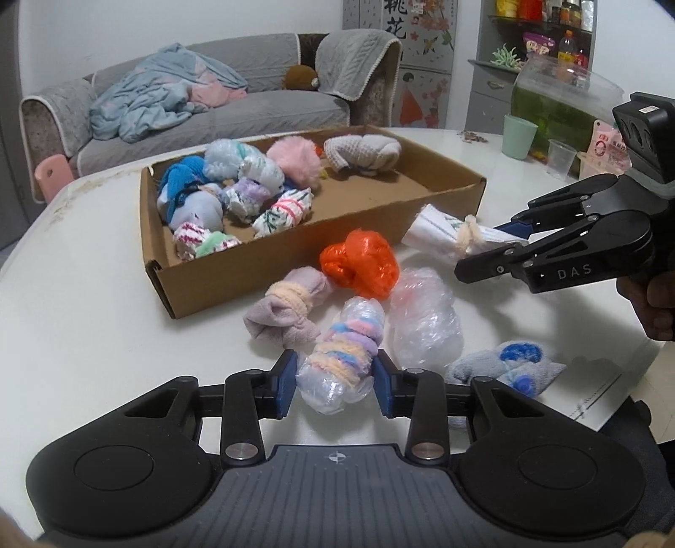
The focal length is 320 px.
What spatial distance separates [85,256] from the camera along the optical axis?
0.872 ft

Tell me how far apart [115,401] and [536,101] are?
0.84 metres

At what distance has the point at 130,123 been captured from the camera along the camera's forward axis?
0.92 metres

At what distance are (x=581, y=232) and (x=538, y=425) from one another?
151 mm

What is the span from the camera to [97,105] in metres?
0.96

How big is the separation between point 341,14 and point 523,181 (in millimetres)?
1797

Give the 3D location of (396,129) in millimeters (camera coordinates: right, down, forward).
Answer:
(130, -346, 628)

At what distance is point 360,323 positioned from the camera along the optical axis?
0.502 feet

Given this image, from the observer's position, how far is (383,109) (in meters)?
1.29

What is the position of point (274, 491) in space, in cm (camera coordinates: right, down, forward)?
(-1.1, 3.7, 4.8)

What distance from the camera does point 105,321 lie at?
7.99 inches

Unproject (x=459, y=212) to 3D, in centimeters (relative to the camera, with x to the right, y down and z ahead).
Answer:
(12.7, -7.7, 30.6)

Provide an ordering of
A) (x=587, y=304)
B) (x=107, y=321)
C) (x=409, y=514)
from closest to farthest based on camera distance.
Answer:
(x=409, y=514) < (x=107, y=321) < (x=587, y=304)

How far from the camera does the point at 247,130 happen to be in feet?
3.62

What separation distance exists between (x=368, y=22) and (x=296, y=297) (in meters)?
1.76

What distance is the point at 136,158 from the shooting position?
96.7 cm

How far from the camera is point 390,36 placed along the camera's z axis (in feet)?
3.29

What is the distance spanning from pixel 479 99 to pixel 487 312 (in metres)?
1.66

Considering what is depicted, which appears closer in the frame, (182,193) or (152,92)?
(182,193)

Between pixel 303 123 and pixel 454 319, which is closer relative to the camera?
pixel 454 319

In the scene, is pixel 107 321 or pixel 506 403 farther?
pixel 107 321

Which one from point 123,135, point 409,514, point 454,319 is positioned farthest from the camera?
point 123,135

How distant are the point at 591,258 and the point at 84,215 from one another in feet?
1.79
